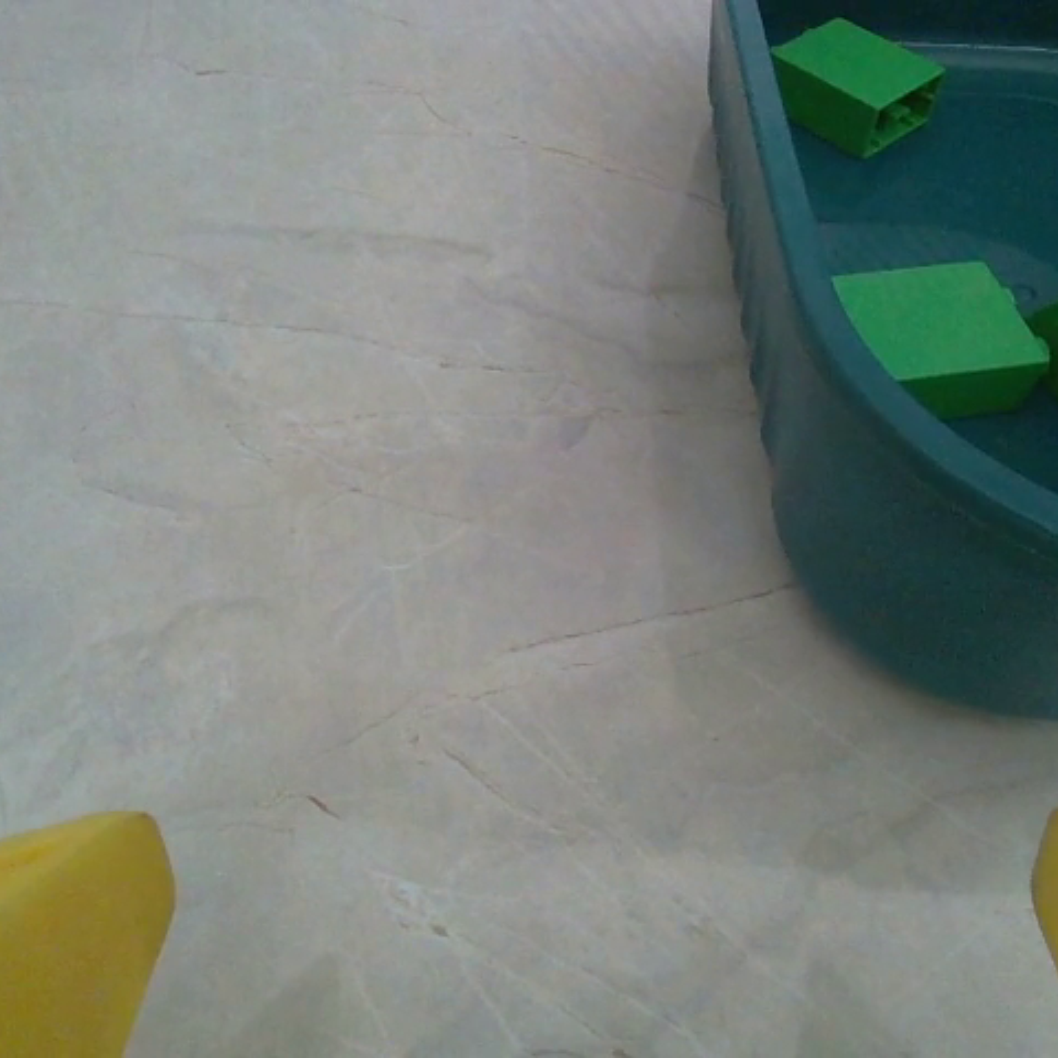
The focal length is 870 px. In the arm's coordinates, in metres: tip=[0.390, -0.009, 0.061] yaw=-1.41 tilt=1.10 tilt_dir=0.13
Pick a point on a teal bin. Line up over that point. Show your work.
Teal bin: at (959, 620)
Going straight down, the gripper lands at: (582, 946)
Error right in the picture ≈ 0.051 m
Error up in the picture ≈ 0.035 m
Picture right, in the arm's axes = (cos(yaw), sin(yaw)) = (cos(-1.41), sin(-1.41)) = (0.160, -0.987)
Picture up, in the arm's axes = (-sin(yaw), cos(yaw)) = (0.987, 0.160)
Move = error right · picture right + error up · picture up = 0.051 · (0.160, -0.987) + 0.035 · (0.987, 0.160) = (0.043, -0.045) m
New position = tip + move = (0.390, -0.009) + (0.043, -0.045) = (0.433, -0.054) m
Distance to move = √(0.043² + (-0.045)²) = 0.062 m
Lined up already (within 0.02 m)? 0.062 ≥ 0.02, so no
